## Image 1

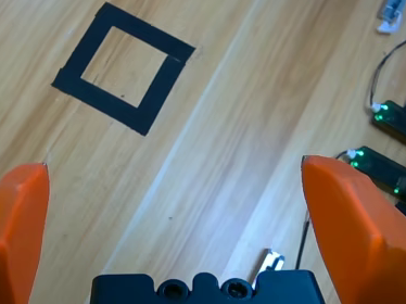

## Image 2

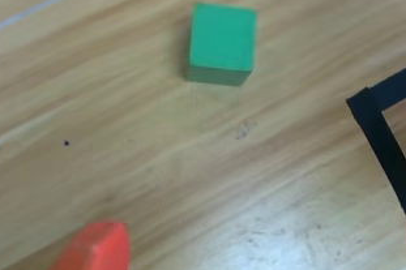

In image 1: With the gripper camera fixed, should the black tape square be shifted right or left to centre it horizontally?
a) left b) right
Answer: b)
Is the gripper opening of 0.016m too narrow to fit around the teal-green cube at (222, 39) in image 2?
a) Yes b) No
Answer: a)
